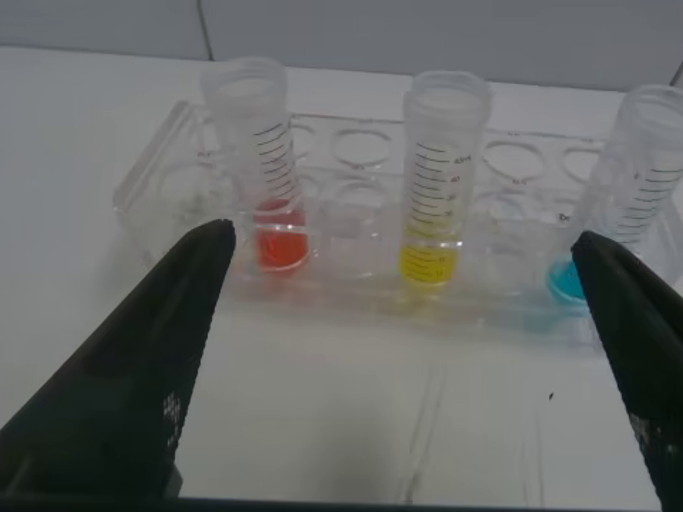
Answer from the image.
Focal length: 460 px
From the camera's point of view, is the orange-red tube at (268, 179) more than 10 cm away? (Y/N)

Y

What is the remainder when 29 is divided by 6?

The remainder is 5.

How far does the surface at (421, 68) lie from the point of view of this shot? I need it in centimeters.

Approximately 39.6 cm

Could you estimate how far the surface at (623, 475) is from the camera? I need it in centimeters.

Approximately 18.6 cm

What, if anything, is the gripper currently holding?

Nothing; the gripper is empty.

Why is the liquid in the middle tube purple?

It is yellow, not purple.

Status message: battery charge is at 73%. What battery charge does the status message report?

The reported battery charge is 73%.

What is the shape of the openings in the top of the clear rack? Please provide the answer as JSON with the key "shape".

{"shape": "circular"}

